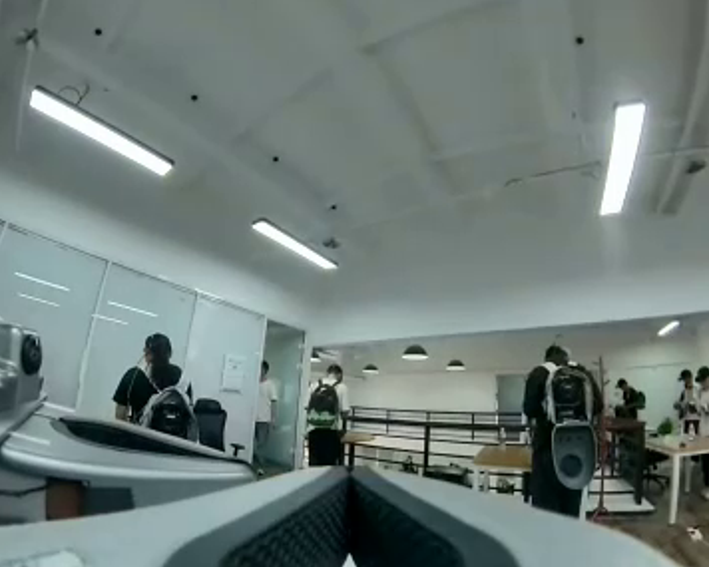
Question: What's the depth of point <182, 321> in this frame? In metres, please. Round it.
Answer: 3.10

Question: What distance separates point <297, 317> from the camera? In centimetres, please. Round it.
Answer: 461

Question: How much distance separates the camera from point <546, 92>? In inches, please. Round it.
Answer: 82

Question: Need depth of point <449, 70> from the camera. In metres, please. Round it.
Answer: 2.11

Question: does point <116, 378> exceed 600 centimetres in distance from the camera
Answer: no

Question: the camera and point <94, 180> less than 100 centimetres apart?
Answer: no

